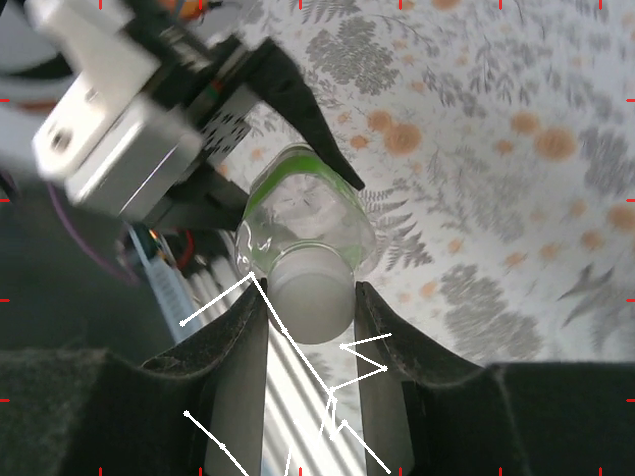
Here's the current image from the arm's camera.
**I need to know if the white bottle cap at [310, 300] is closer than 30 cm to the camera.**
Yes

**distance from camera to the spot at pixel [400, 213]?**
48.3 cm

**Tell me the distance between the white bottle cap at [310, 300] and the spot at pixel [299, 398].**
35.6 cm

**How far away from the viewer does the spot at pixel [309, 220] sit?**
17.8 cm

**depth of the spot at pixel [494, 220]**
44.8 cm

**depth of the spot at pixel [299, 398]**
45.8 cm

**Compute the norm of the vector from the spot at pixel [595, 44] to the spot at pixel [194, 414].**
59.9 cm

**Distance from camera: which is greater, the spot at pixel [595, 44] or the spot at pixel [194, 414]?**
The spot at pixel [595, 44]

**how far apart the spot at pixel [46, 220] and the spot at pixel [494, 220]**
68.0 cm

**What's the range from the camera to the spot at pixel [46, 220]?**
65.7 cm

